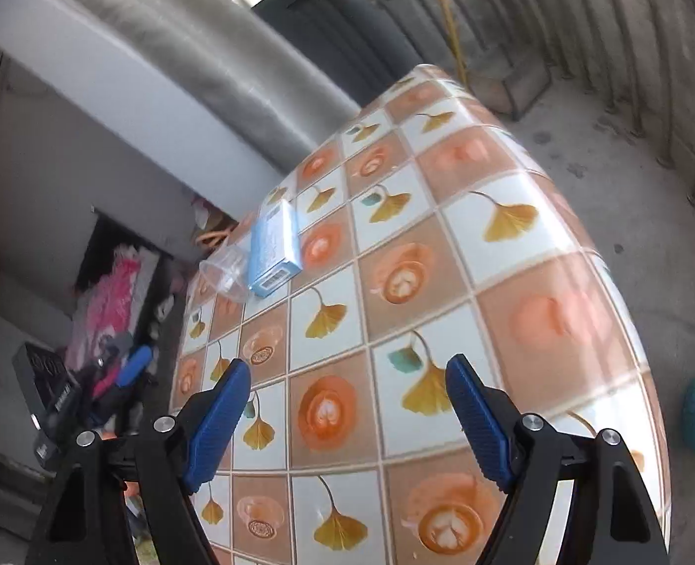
Estimate the distance between the camera and the spot at (389, 529).
Options: 8.8 centimeters | 29.3 centimeters | 16.0 centimeters
Answer:
16.0 centimeters
Range to the spot at (493, 86)?
Options: 82.3 centimeters | 21.3 centimeters | 41.8 centimeters
Answer:
82.3 centimeters
Between the spot at (388, 467) and the spot at (458, 471), which is at greater depth?
Options: the spot at (388, 467) | the spot at (458, 471)
Answer:
the spot at (388, 467)
What's the depth of the spot at (154, 497) in this frame?
Options: 6.9 centimeters | 2.9 centimeters | 1.9 centimeters | 4.5 centimeters
Answer:
4.5 centimeters
Is the spot at (353, 510) at a shallower depth than the spot at (353, 287)?
Options: Yes | No
Answer:
Yes
